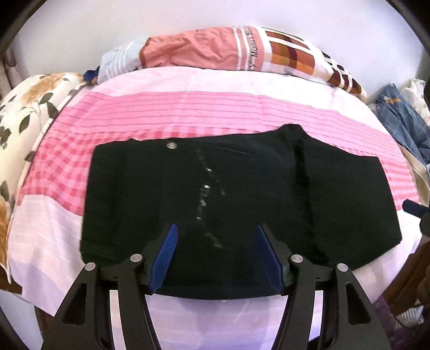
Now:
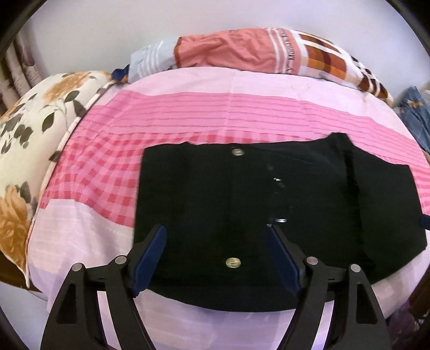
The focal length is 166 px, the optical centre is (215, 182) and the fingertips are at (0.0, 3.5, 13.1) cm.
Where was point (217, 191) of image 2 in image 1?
[150, 181]
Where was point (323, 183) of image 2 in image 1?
[264, 174]
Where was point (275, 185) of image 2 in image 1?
[207, 175]
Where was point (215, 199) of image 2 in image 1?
[148, 189]
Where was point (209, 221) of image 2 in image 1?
[142, 209]
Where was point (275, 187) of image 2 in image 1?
[207, 177]
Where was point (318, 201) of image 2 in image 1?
[257, 192]
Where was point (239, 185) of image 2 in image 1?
[170, 176]
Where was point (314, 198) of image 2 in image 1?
[251, 189]
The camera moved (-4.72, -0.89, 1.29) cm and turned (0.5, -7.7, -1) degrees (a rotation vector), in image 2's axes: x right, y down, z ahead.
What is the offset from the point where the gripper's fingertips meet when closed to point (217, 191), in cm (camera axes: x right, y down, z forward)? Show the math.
Match in image 1: (150, 181)
Lens distortion: too large to triangulate
Depth by eye: about 15.9 cm
Right of the camera = (x - centre x) * depth / focal length = (217 - 215) * 15.9 / 166 = 0.2 cm
Down from the camera = (y - centre y) * depth / focal length = (191 - 182) * 15.9 / 166 = 0.9 cm
Offset = (right, down, depth) - fingertips = (0.2, 0.9, 15.9) - (0.0, 3.5, 13.1) = (0.2, -2.6, 2.8) cm
Would the fingertips close on that exact spot? no
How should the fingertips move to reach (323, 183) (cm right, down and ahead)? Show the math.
Match in image 1: (264, 174)
Lens distortion: too large to triangulate
Depth by eye: about 17.1 cm
Right of the camera: about 13.2 cm
Down from the camera: about 0.2 cm
Offset = (right, down, depth) - fingertips = (13.2, 0.2, 17.1) - (0.0, 3.5, 13.1) = (13.2, -3.3, 4.0) cm
Would the fingertips close on that exact spot? no
